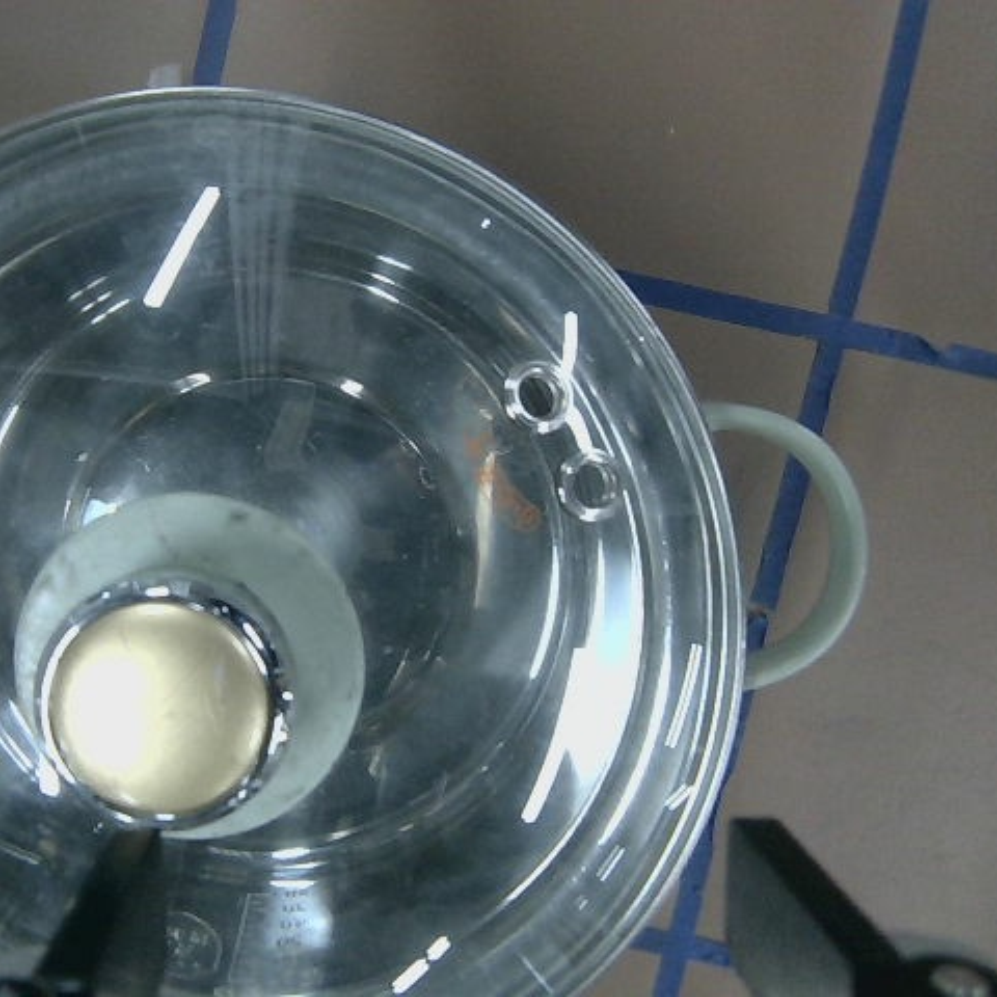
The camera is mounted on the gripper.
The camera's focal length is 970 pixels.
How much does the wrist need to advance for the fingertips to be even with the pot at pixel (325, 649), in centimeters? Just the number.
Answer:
3.0
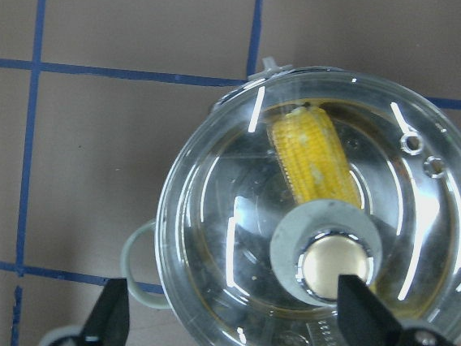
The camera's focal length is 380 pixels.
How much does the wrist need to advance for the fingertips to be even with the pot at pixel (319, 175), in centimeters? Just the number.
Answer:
15.1
